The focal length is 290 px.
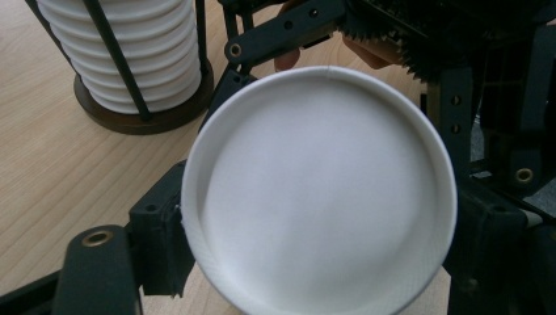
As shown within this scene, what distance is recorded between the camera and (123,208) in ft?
0.604

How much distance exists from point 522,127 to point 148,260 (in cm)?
12.1

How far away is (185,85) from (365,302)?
0.193 m

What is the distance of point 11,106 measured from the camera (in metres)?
0.215

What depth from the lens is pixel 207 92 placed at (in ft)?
0.769

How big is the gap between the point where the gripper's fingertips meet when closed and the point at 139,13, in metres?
0.126

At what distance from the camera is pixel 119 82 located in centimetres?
18.5

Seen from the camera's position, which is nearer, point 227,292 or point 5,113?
point 227,292

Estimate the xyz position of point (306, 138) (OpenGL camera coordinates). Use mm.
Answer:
(7, 5, -69)

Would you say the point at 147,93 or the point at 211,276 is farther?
the point at 147,93

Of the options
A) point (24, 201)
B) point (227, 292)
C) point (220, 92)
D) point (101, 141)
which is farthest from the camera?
point (101, 141)

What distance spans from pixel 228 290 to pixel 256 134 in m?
0.038

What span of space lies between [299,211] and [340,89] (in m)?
0.031

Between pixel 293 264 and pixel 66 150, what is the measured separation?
0.204 metres

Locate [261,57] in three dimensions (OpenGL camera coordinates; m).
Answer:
(-0.006, 0.039, -0.110)

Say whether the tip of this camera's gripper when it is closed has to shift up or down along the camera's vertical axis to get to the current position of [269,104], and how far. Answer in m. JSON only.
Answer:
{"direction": "up", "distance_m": 0.020}

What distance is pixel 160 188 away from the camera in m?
0.079

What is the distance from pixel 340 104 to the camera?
6.7 cm

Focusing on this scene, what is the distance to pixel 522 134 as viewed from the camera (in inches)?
3.74

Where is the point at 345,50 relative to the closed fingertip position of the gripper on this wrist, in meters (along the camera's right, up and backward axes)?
(0.062, 0.121, -0.188)

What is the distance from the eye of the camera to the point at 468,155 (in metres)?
0.102

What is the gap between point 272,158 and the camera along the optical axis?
0.231ft

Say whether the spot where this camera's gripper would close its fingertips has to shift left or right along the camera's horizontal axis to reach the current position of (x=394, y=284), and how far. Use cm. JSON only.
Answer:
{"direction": "right", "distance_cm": 1.8}

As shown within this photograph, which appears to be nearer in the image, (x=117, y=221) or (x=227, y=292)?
(x=227, y=292)

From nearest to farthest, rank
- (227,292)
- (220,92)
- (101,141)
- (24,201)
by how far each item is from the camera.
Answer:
(227,292)
(220,92)
(24,201)
(101,141)

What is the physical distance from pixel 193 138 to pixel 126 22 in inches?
3.53

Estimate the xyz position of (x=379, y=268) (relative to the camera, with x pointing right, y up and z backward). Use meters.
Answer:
(0.025, -0.027, -0.070)
